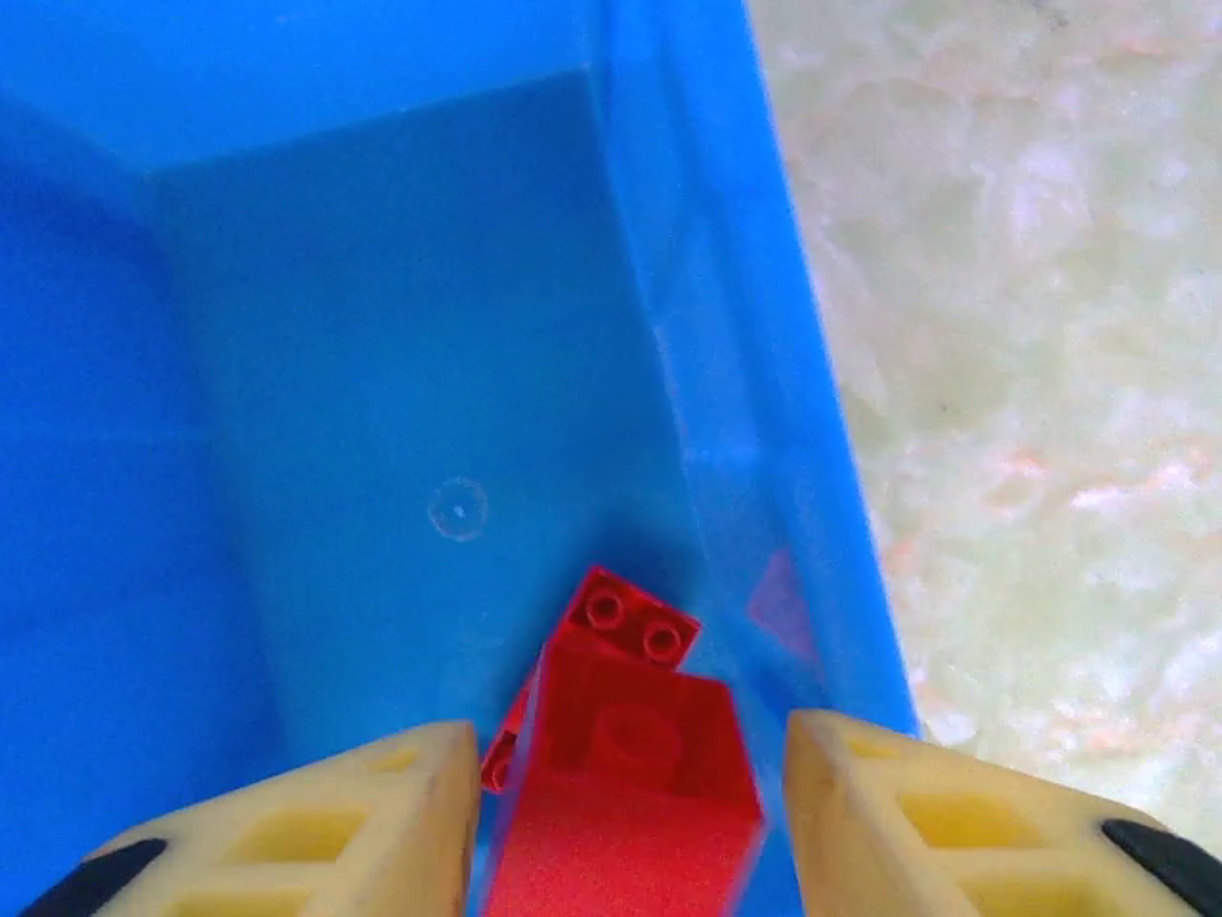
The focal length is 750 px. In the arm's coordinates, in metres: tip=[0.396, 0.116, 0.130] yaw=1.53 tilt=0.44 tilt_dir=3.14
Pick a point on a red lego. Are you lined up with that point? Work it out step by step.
Red lego: pixel (631, 816)
Spot straight below the gripper: (630, 751)
Offset right in the image ≈ -0.001 m
Offset up in the image ≈ -0.007 m
Image right, in the arm's axes = (cos(yaw), sin(yaw)) = (cos(1.53), sin(1.53)) = (0.041, 0.999)
Image up, in the arm's axes = (-sin(yaw), cos(yaw)) = (-0.999, 0.041)
Move = offset right * image right + offset up * image up = -0.001 * (0.041, 0.999) + (-0.007) * (-0.999, 0.041) = (0.007, -0.001) m
Target = tip + move = (0.396, 0.116) + (0.007, -0.001) = (0.403, 0.115) m
Length of the move = sqrt(0.007^2 + (-0.001)^2) = 0.007 m
Lined up (within 0.02 m)? 0.007 < 0.02, so yes
